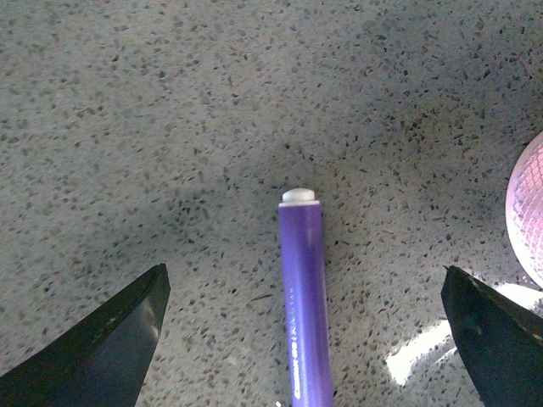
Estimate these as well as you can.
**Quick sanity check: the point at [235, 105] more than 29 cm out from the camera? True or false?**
False

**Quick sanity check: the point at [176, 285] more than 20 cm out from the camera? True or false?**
False

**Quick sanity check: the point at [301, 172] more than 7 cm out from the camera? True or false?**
True

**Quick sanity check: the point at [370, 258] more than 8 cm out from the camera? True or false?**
True

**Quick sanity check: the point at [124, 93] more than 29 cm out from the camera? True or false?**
False

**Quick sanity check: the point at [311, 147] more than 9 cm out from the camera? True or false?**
True

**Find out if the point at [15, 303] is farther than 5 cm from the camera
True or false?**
True

